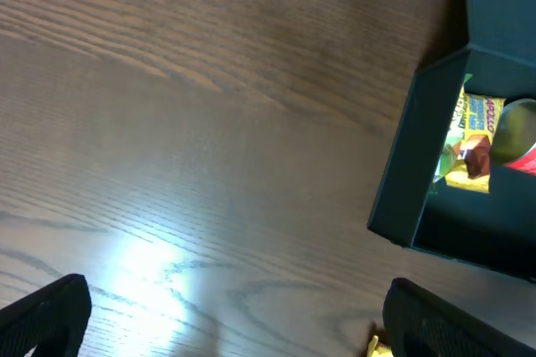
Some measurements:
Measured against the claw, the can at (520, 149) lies right.
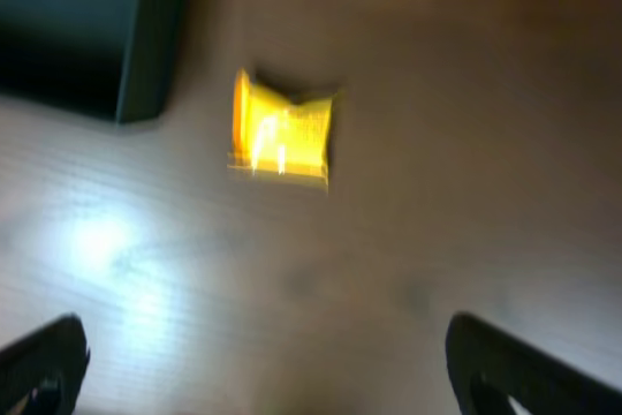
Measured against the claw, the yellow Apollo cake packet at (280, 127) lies right.
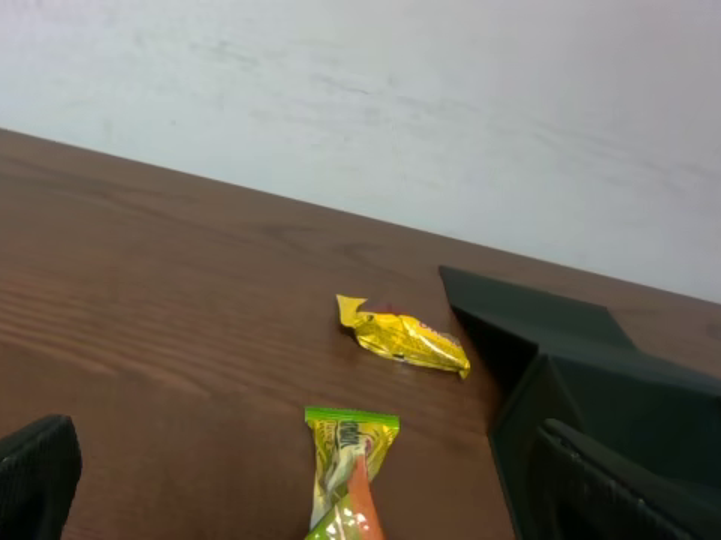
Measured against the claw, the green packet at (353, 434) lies right.
